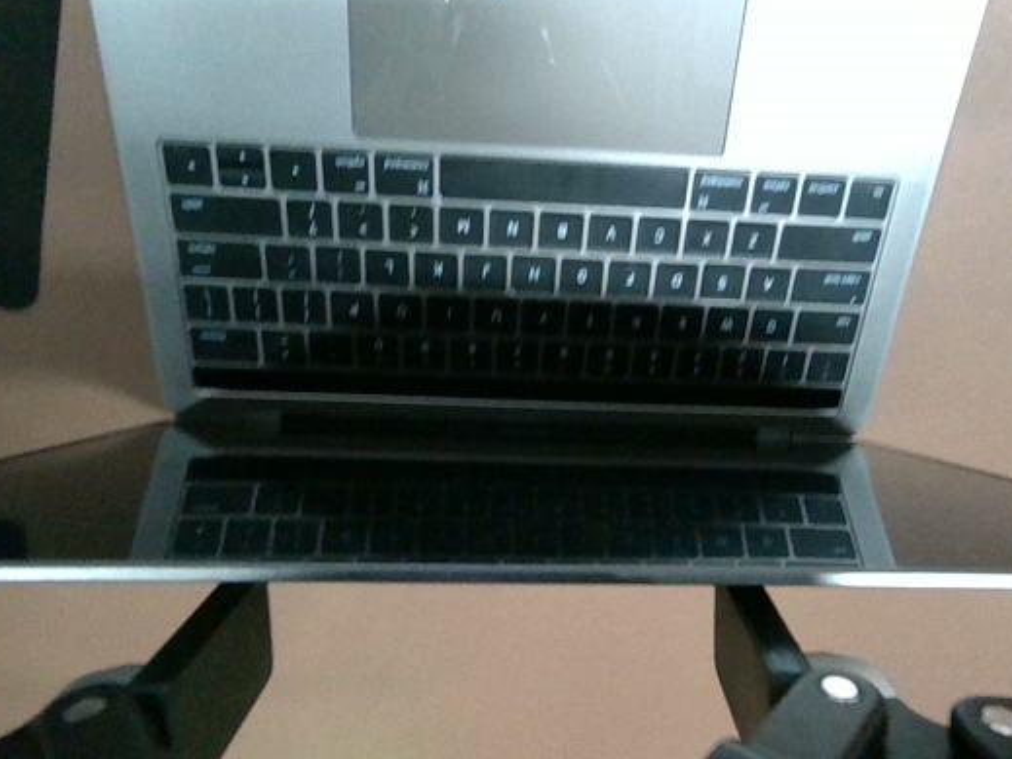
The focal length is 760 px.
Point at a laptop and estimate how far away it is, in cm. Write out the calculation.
Location: (531, 178)
Edge pixels: (129, 202), (910, 261)
Apparent size = √((910 − 129)² + (261 − 202)²) = 783 px
True size ≈ 30.3 cm
Depth = focal length × true size / apparent size = 760 × 30.3 / 783 = 29.4 cm
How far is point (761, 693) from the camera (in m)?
0.117
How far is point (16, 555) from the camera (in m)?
0.144
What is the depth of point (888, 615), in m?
0.392
